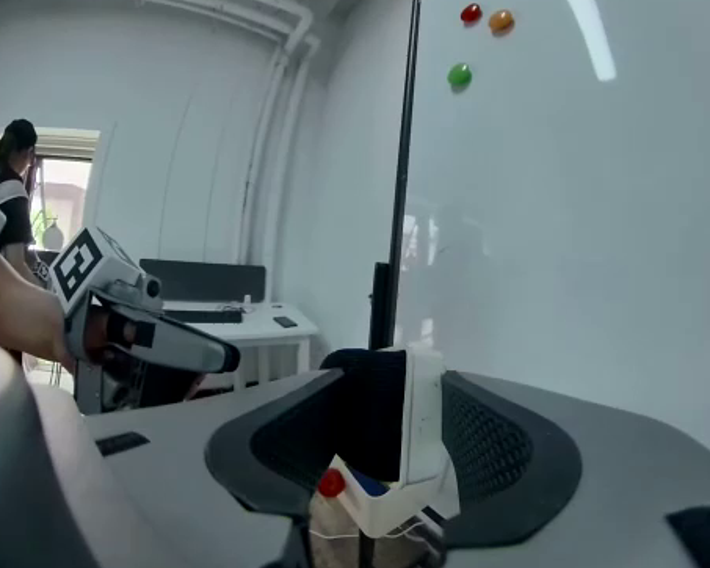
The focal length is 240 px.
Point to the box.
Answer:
[380,509]

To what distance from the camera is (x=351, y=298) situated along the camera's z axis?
43.99 inches

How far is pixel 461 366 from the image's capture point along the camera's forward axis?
208 millimetres

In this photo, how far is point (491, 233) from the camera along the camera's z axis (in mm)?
178

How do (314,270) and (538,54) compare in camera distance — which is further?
(314,270)

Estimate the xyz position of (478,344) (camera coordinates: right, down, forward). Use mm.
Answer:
(109, 57, 192)

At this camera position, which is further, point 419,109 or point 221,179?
point 221,179

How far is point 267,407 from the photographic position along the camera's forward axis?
7.5cm

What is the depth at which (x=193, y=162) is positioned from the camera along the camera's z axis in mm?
1366

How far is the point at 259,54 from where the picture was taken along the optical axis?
1.356 metres

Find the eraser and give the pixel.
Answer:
(384, 421)

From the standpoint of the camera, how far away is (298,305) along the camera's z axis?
1.744 meters

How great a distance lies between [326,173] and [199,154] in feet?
2.979

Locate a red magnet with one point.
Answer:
[328,484]

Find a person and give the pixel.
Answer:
(11, 189)

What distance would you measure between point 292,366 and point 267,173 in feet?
4.676

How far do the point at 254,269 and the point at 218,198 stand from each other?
1.777 ft

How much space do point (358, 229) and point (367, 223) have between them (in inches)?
3.18

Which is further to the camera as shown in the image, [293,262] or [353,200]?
[293,262]

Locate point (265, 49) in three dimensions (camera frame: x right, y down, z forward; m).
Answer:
(-0.825, -1.833, 1.362)

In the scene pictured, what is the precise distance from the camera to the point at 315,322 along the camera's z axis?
4.889 ft
